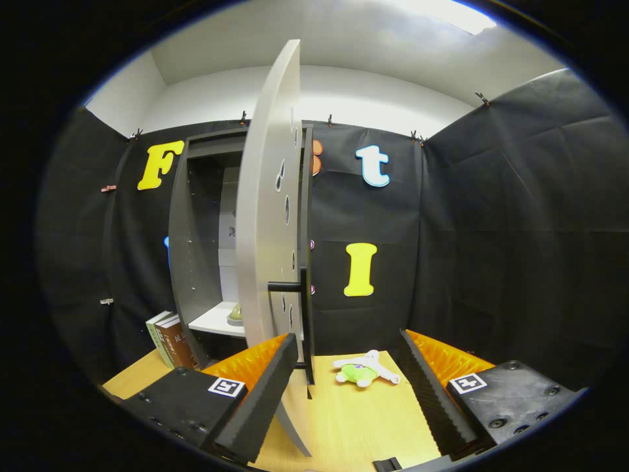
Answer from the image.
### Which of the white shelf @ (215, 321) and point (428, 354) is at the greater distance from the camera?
the white shelf @ (215, 321)

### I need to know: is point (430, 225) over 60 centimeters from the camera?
yes

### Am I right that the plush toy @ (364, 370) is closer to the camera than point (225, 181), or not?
yes

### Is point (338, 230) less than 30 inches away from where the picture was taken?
no

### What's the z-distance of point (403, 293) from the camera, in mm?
about 1045 millimeters

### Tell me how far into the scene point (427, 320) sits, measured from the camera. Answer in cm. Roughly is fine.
about 92 centimeters

